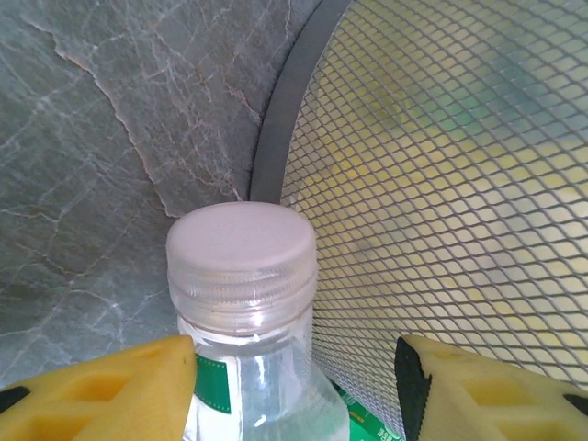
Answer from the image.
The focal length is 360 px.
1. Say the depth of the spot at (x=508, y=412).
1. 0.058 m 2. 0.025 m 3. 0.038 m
1. 0.058 m
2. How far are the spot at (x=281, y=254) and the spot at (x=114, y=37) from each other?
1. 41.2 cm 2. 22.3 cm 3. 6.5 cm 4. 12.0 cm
3. 6.5 cm
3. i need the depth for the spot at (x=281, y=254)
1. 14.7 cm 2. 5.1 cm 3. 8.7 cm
3. 8.7 cm
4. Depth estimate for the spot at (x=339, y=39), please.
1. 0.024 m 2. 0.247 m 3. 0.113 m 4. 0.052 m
3. 0.113 m
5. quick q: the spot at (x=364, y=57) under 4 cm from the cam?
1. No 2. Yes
1. No
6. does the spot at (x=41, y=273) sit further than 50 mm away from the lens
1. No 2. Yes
2. Yes
